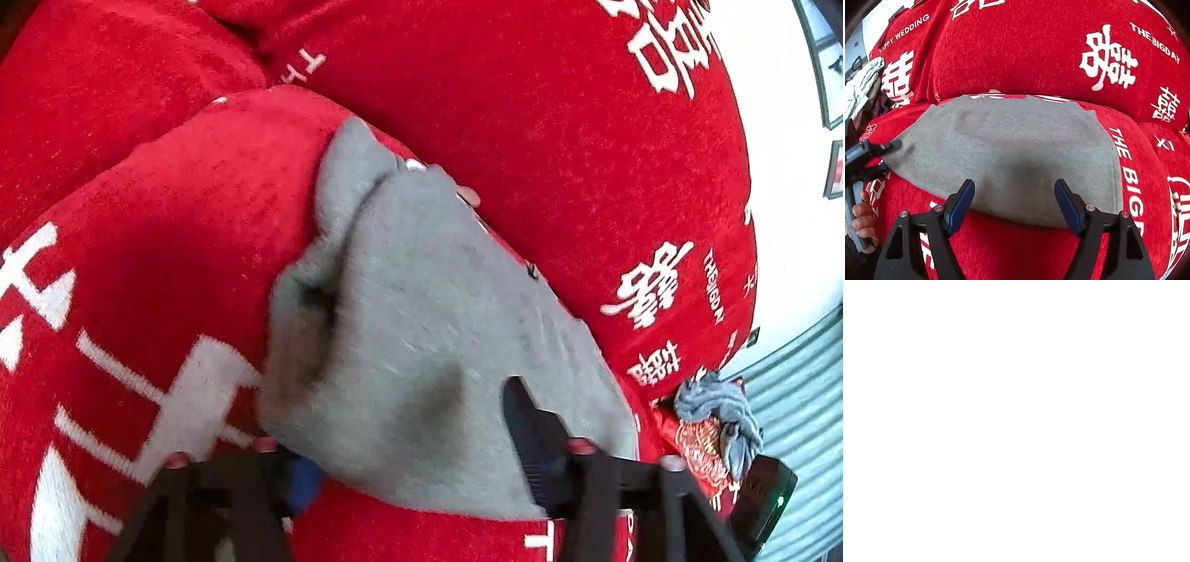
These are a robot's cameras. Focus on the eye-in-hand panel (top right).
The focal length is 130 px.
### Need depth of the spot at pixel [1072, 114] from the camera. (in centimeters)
About 25.8 cm from the camera.

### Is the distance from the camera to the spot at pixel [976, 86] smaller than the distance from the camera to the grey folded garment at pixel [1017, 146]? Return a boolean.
False

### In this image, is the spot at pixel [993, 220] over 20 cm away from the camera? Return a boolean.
False

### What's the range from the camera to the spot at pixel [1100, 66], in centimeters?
About 23.8 cm from the camera.

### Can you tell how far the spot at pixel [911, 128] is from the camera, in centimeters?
Approximately 25.2 cm.

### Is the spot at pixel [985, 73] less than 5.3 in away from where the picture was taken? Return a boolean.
False

